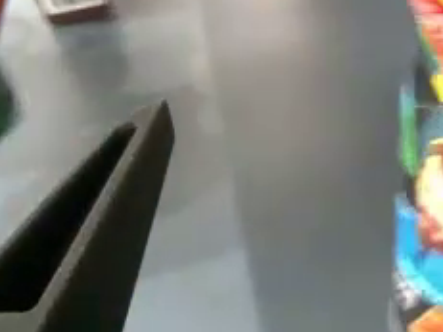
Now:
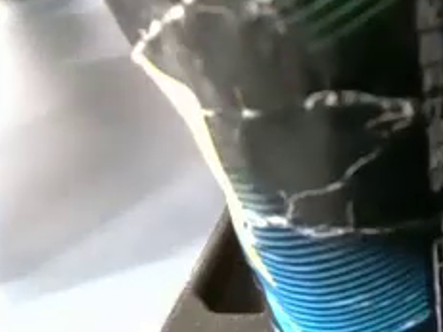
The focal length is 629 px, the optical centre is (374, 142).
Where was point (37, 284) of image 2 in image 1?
hidden
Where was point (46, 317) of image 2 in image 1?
hidden
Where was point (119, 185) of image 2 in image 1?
hidden
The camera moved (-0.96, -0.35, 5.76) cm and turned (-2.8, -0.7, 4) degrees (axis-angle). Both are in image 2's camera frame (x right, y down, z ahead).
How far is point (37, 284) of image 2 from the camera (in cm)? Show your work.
Match in image 1: hidden, so can't triangulate
Depth by eye: about 25.2 cm
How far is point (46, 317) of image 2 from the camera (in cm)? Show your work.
Match in image 1: hidden, so can't triangulate
Depth by eye: about 24.1 cm
